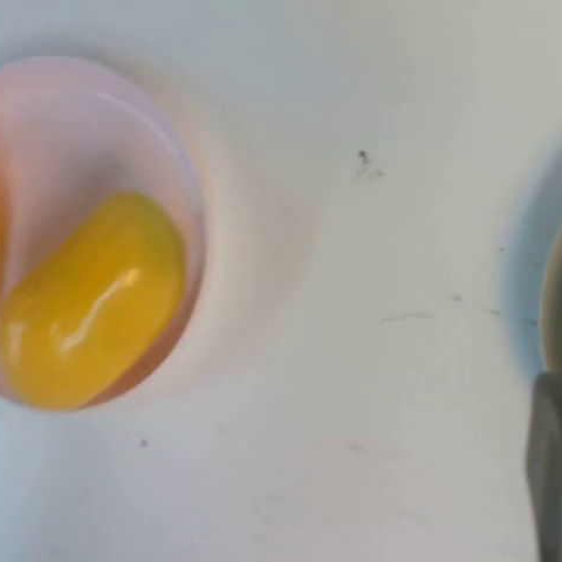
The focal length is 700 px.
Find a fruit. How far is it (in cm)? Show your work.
Pixel: (87, 313)
Opposite edges: (11, 385), (175, 229)
Size in the image = √((175 - 11)² + (385 - 229)²) = 226 px
Actual size ≈ 10.7 cm
Depth = focal length · actual size / size in the image = 700 · 10.7 / 226 = 33.1 cm
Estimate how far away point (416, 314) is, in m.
0.326
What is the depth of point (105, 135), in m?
0.354
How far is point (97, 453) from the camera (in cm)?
38.3
